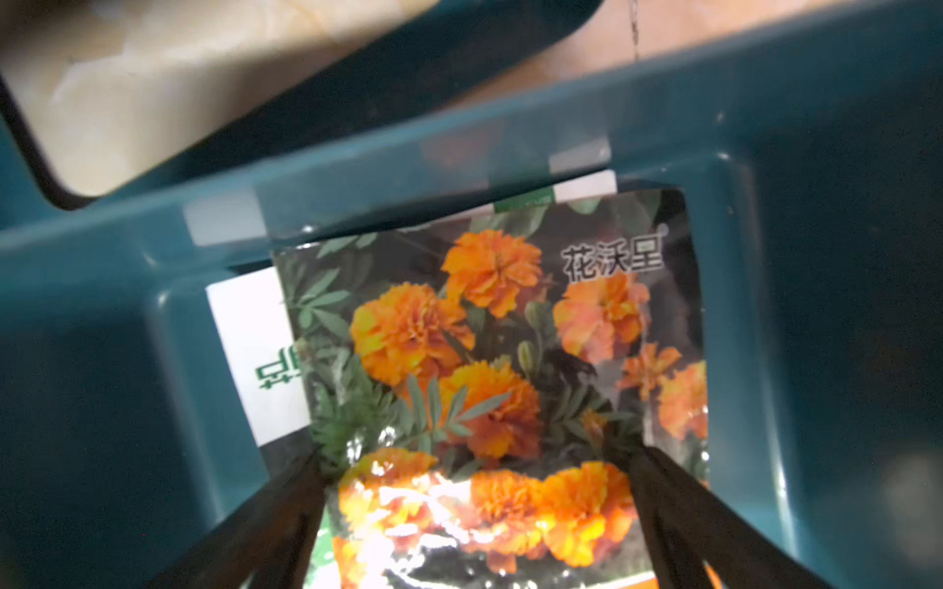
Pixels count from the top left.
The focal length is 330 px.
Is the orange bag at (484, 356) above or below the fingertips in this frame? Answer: above
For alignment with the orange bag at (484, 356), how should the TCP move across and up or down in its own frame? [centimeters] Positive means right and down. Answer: (0.2, -3.1)
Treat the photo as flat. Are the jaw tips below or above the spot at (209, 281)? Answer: below
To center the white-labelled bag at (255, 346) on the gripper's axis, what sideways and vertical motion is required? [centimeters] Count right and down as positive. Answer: (-6.5, -3.1)
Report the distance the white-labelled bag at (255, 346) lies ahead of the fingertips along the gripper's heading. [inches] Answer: 0.7
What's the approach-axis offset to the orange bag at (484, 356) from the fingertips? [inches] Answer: 0.5
